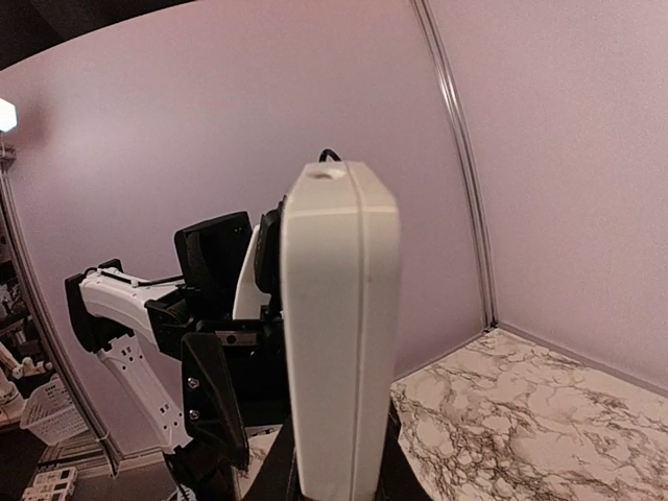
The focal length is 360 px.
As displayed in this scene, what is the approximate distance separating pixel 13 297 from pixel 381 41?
1164 millimetres

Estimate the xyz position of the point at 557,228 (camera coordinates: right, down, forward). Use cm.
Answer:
(48.3, -4.2, 64.2)

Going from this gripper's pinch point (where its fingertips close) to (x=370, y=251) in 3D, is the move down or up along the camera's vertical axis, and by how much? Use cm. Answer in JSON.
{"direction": "up", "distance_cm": 5.1}

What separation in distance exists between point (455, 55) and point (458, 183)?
0.326 m

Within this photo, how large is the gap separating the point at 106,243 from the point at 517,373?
34.35 inches

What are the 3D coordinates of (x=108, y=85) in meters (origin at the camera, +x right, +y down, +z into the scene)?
(-0.437, -0.327, 0.581)

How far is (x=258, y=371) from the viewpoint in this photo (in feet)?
0.710

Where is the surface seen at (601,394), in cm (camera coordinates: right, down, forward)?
(50.6, 26.7, 48.6)

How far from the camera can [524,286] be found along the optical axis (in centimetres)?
77.8

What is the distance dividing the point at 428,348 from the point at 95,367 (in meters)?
0.786

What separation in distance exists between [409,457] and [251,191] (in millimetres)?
577

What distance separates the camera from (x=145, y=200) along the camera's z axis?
2.084 feet

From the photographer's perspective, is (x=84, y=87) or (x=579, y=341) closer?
(x=84, y=87)

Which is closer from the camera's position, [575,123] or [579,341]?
[575,123]

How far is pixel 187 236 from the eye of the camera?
27.8 cm

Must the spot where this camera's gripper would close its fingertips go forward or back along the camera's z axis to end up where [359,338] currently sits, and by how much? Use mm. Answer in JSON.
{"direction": "back", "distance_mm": 51}

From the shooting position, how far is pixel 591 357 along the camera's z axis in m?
0.597

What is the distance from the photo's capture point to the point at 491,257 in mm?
876

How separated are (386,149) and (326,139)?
0.475ft

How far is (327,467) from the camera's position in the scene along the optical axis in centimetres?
5.1

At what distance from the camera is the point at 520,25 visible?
1.811ft

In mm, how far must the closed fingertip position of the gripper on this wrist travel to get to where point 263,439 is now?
687

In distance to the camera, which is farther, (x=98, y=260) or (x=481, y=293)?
(x=481, y=293)

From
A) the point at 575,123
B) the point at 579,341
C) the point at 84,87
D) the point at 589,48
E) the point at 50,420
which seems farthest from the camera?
the point at 50,420

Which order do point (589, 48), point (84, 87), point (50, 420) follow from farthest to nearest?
1. point (50, 420)
2. point (84, 87)
3. point (589, 48)

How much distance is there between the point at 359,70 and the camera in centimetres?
74.4

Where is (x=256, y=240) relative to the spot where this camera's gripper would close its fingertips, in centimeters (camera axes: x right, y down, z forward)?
(-4.7, -5.6, 13.4)
